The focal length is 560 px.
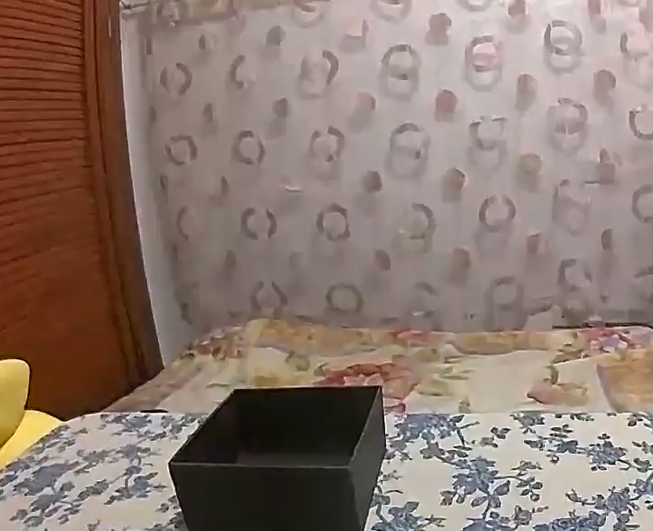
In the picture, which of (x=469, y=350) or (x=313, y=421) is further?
(x=469, y=350)

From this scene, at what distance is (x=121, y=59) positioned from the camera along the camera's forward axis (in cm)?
234.2

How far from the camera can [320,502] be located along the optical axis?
324mm

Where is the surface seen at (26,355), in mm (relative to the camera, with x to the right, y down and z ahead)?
(-670, 159, 1107)

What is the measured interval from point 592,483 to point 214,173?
7.272 ft

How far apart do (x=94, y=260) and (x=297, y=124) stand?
113.9 centimetres

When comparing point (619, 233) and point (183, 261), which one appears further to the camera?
point (183, 261)

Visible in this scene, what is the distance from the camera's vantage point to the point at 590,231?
204.6 cm

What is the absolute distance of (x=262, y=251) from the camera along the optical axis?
7.880ft

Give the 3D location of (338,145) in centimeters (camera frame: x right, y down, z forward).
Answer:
(3.9, -49.2, 224.6)

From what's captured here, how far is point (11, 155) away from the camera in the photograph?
1.10m

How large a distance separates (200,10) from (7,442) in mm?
2083

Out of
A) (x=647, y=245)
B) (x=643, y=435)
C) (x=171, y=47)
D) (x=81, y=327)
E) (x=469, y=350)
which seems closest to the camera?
(x=643, y=435)

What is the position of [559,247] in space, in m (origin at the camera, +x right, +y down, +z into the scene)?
(0.915, -0.098, 2.094)

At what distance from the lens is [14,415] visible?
2.390ft

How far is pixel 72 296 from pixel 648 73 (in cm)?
211.0

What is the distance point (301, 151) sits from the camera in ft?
7.48

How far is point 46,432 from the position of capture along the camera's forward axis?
750mm

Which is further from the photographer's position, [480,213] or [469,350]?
[480,213]

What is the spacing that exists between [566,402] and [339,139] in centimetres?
148.3

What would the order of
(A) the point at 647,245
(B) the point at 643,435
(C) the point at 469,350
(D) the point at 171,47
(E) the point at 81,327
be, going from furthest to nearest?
(D) the point at 171,47, (A) the point at 647,245, (C) the point at 469,350, (E) the point at 81,327, (B) the point at 643,435

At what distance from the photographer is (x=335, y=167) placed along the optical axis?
7.435 ft

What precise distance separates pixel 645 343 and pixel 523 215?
0.92 metres
